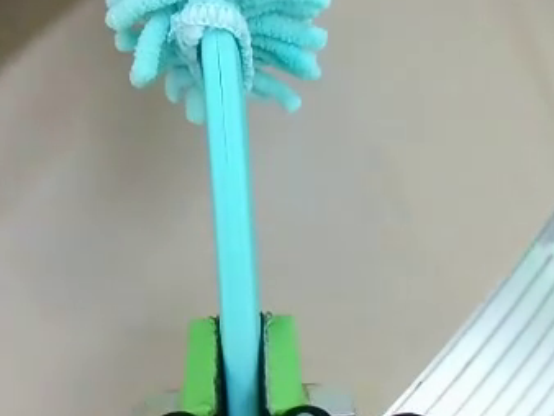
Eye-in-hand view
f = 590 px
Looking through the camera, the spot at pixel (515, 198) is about 51 centimetres away.
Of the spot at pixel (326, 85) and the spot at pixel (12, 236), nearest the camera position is the spot at pixel (12, 236).
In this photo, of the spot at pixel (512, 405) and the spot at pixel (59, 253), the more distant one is the spot at pixel (512, 405).
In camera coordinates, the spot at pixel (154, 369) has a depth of 43 centimetres.
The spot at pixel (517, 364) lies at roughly 65 centimetres from the camera.
